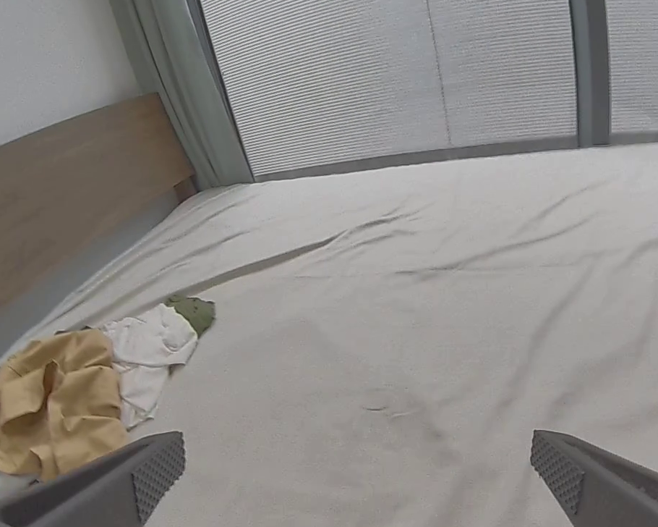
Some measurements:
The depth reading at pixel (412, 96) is 4.2 ft.
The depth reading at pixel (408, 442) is 1.3 ft.
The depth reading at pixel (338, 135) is 4.7 ft.
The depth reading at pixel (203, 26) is 4.4 ft.
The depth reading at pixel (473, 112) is 4.1 ft.
